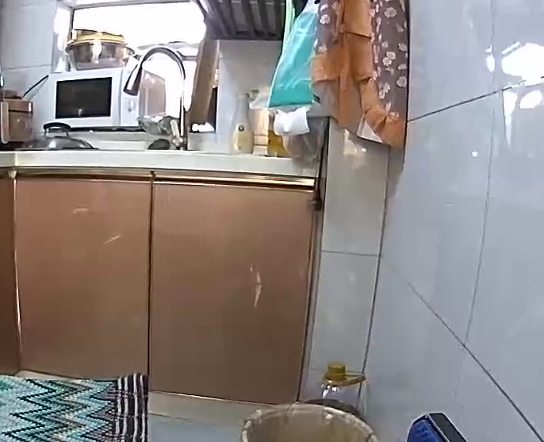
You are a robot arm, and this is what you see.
Prompt: Give an estimate of the distance between the spot at pixel x=363, y=101 and the spot at pixel x=281, y=423. Use millimetres. Reply in plain English.
Response: The spot at pixel x=363, y=101 and the spot at pixel x=281, y=423 are 706 mm apart.

Prompt: Say the depth of the spot at pixel x=448, y=378. Use millimetres. Reply in plain English.
Response: The spot at pixel x=448, y=378 sits 584 mm from the camera.

Prompt: Is the spot at pixel x=289, y=281 set back farther from the camera than the spot at pixel x=368, y=65? Answer yes or no.
Response: yes

Prompt: Tell me by how much the spot at pixel x=257, y=251 is farther from the camera than the spot at pixel x=363, y=101. Use millimetres. Reply in plain English.
Response: The depth of the spot at pixel x=257, y=251 exceeds that of the spot at pixel x=363, y=101 by 312 mm.

